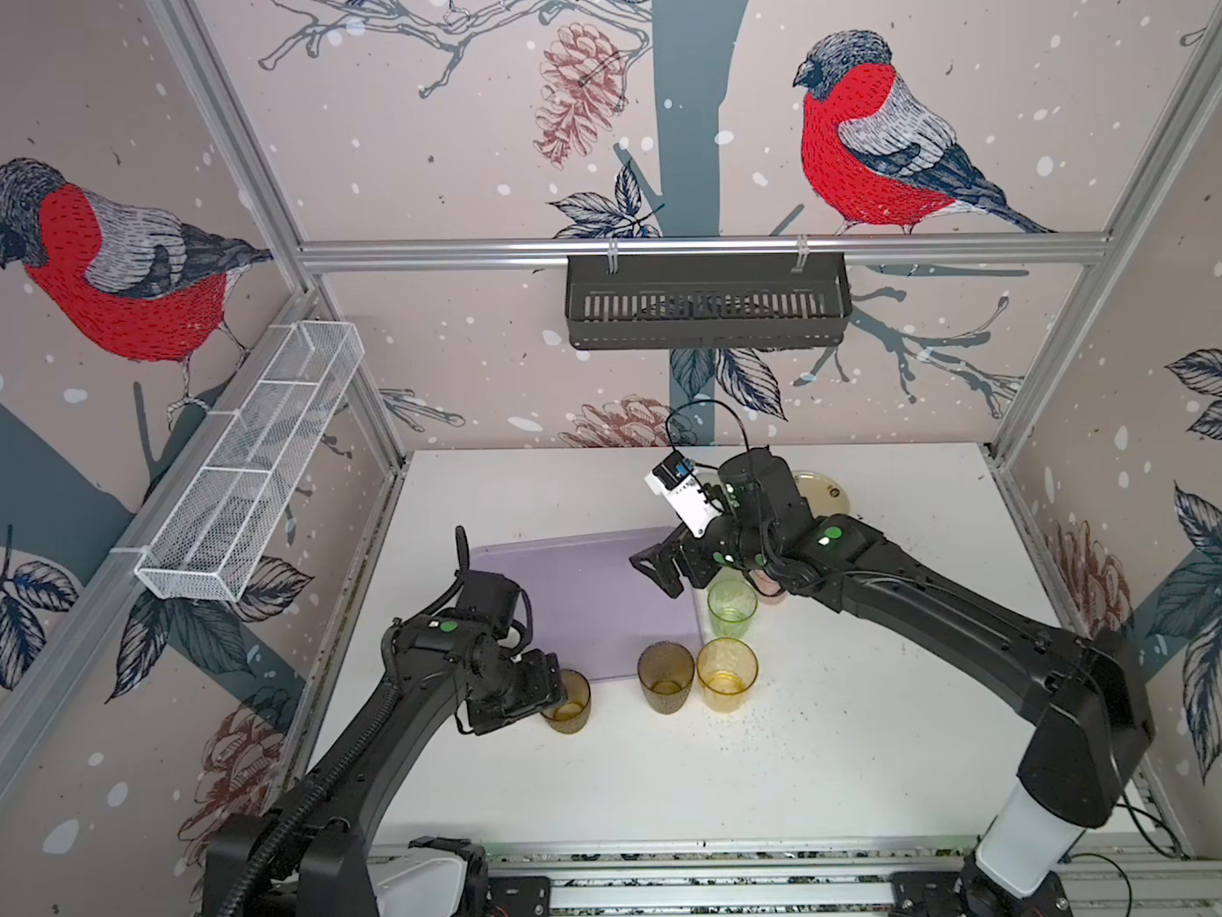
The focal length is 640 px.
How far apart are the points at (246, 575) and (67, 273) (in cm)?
33.1
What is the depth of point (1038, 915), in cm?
71.9
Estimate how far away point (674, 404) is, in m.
1.20
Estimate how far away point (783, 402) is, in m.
1.20
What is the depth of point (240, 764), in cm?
82.1
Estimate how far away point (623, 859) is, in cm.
80.8
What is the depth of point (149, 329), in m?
0.71
